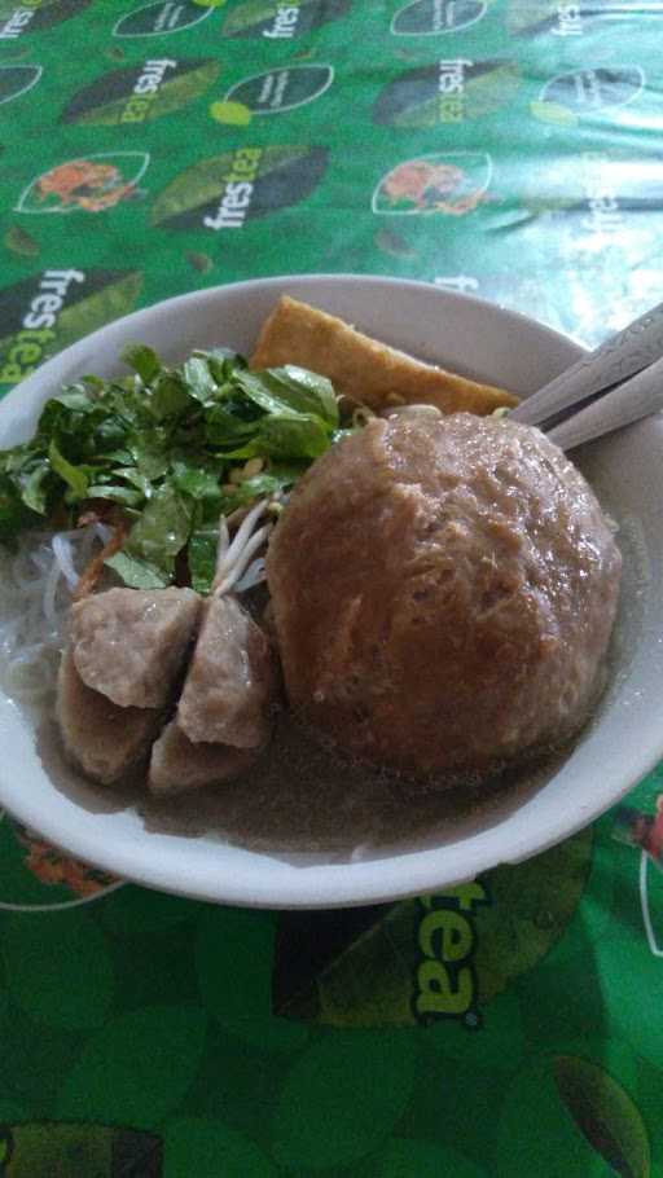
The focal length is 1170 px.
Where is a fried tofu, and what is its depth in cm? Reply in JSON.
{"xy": [364, 363], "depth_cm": 36.2}
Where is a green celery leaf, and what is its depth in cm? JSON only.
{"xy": [161, 528], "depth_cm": 32.5}
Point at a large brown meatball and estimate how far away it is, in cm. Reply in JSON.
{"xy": [443, 594], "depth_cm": 26.0}
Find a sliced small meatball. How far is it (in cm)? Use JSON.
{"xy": [228, 680], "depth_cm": 27.3}
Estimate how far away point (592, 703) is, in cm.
28.0
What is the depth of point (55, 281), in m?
0.472
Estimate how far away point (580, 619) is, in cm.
27.1
